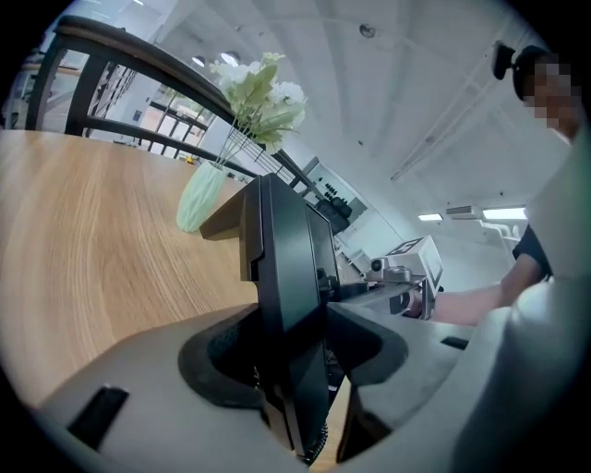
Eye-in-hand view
Give me the range from the camera to the spot at pixel (287, 269). (in centimeters) Number only. 9.9
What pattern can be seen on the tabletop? The tabletop has a light brown wood-grain pattern.
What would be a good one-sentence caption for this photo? A gripper's jaws close around a black device beside a vase of flowers on a wooden table.
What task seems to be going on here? The gripper seems to be grasping or moving a black device at a wooden table.
